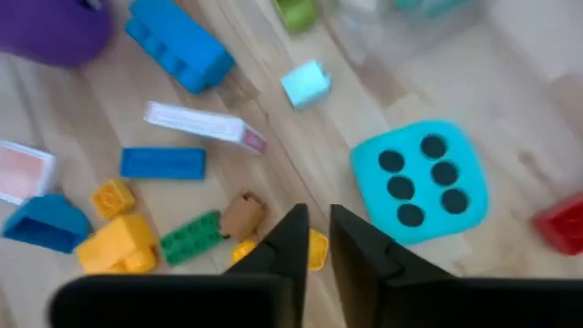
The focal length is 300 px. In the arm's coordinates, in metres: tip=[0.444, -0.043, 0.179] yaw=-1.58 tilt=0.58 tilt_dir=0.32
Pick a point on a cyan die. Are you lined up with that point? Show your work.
Cyan die: pixel (420, 180)
Spot straight below the gripper: (342, 220)
Gap right in the picture ≈ 0.056 m
Gap up in the picture ≈ 0.026 m
Picture right, in the arm's axes = (cos(yaw), sin(yaw)) = (cos(-1.58), sin(-1.58)) = (-0.009, -1.000)
Picture up, in the arm's axes = (-sin(yaw), cos(yaw)) = (1.000, -0.009)
Move = gap right × picture right + gap up × picture up = 0.056 × (-0.009, -1.000) + 0.026 × (1.000, -0.009) = (0.025, -0.056) m
Goal = tip + move = (0.444, -0.043) + (0.025, -0.056) = (0.469, -0.099) m
Distance to move = √(0.025² + (-0.056)²) = 0.061 m
Lined up (within 0.02 m)? 0.061 ≥ 0.02, so no
